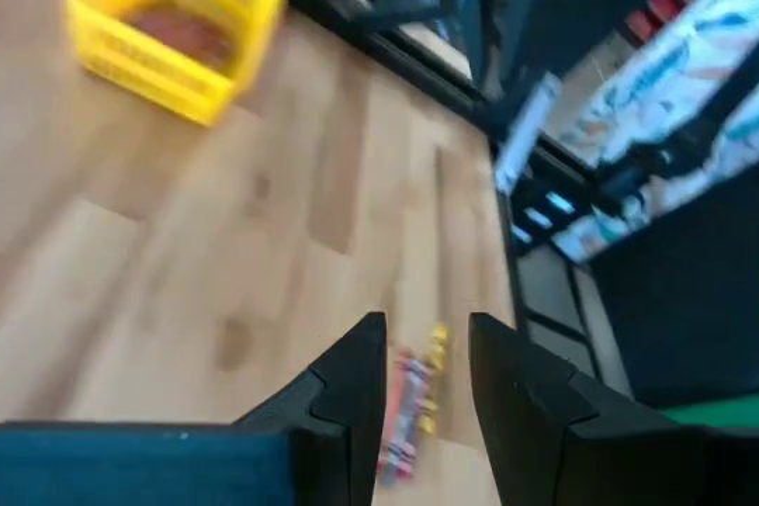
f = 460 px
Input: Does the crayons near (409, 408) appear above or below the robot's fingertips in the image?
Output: below
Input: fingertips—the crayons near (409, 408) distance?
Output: 0.220 m
